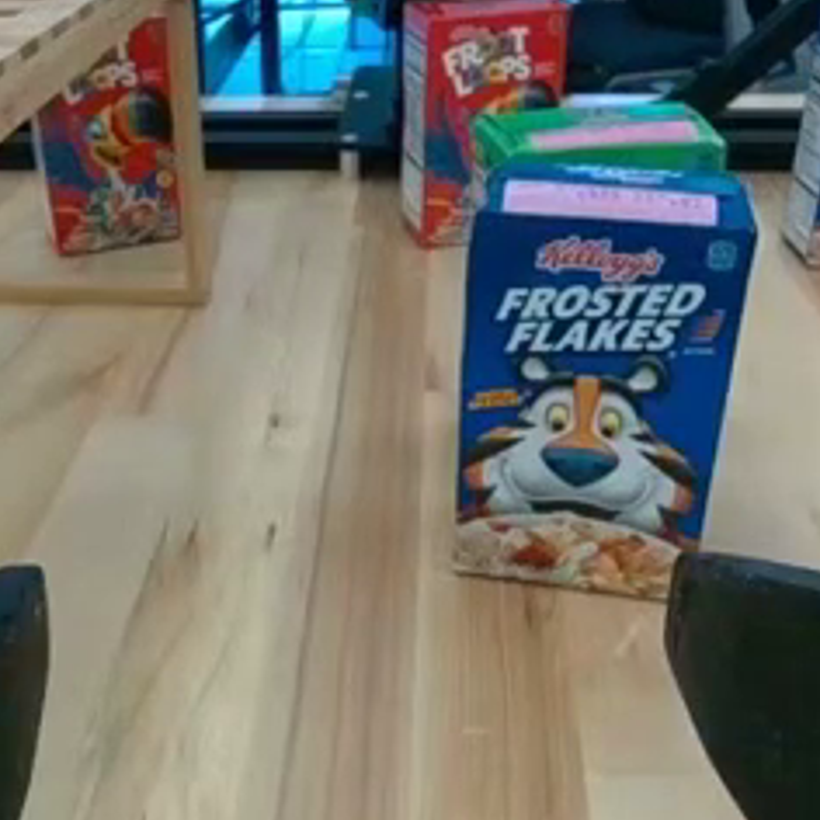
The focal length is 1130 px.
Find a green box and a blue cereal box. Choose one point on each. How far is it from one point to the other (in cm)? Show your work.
Green box: at (651, 133), depth ≈ 35.8 cm
Blue cereal box: at (613, 248), depth ≈ 30.9 cm
Gap across the image ≈ 5.2 cm
Depth gap = 35.8 − 30.9 = 4.9 cm
Distance = √(gap across the image² + depth gap²) = √(5.2² + 4.9²) = 7.1 cm
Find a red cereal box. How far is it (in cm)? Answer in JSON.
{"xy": [105, 126], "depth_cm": 60.9}
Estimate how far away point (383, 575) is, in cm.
37.8
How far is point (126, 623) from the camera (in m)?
0.363
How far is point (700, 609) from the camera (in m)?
0.099
